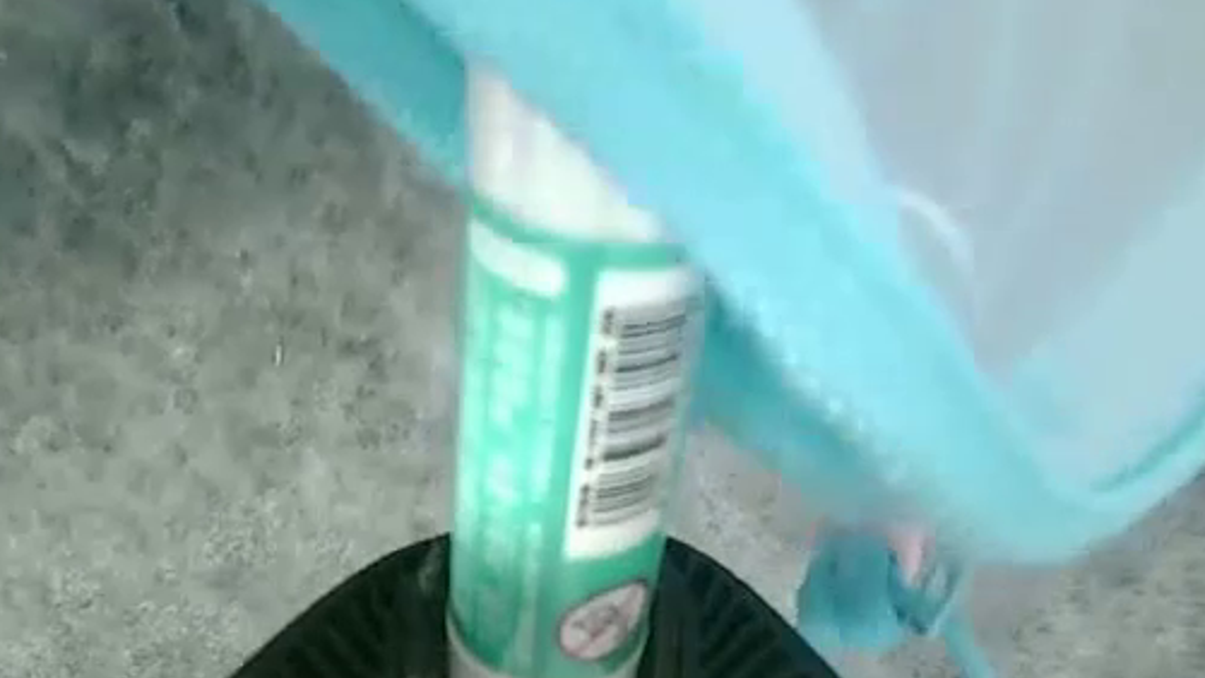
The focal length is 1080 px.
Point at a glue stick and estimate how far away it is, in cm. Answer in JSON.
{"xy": [580, 313], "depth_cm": 7.5}
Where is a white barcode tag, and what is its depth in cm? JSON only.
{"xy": [645, 337], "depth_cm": 7.7}
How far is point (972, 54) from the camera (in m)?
0.157
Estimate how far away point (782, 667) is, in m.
0.106
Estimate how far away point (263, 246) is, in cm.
17.1
